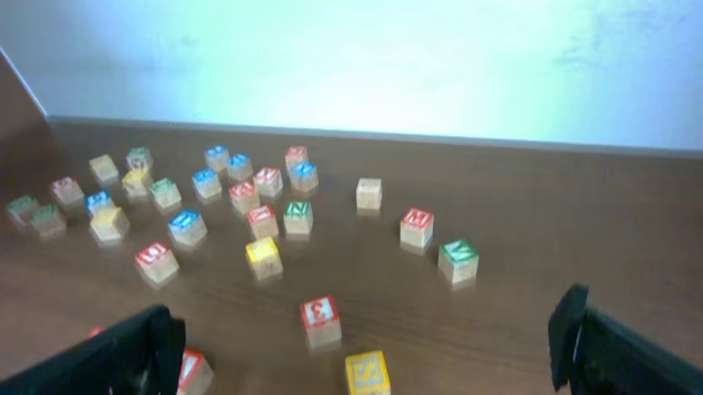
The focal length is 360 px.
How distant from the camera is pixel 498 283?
1.204ft

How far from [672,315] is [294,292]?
357 mm

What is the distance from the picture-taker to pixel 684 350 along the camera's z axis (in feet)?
0.968

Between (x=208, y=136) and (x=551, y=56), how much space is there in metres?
0.633

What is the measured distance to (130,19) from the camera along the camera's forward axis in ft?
2.266

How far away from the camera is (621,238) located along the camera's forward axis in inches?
15.85

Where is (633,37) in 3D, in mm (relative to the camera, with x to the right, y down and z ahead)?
(386, -215, 478)

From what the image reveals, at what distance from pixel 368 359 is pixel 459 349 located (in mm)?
89

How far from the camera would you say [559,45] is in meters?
0.508

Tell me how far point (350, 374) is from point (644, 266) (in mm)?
328

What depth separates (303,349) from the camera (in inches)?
12.87

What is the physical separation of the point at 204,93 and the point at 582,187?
2.298 feet

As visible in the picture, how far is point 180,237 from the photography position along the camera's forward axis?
0.456m

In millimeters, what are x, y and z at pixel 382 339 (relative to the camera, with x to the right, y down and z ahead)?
(32, 132, 328)

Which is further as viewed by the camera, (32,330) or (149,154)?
(149,154)

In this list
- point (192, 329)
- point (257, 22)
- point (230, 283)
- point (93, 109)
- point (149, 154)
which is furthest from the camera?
point (93, 109)

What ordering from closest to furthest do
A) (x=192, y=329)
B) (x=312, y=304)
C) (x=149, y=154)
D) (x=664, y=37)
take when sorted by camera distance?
1. (x=312, y=304)
2. (x=192, y=329)
3. (x=664, y=37)
4. (x=149, y=154)

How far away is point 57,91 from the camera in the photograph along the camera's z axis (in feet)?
2.842

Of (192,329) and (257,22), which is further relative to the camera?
(257,22)

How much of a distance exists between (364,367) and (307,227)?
209mm

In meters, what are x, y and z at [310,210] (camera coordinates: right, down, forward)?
(-0.049, 0.018, 0.461)

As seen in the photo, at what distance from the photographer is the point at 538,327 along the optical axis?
323mm

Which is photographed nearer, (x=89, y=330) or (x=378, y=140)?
(x=89, y=330)
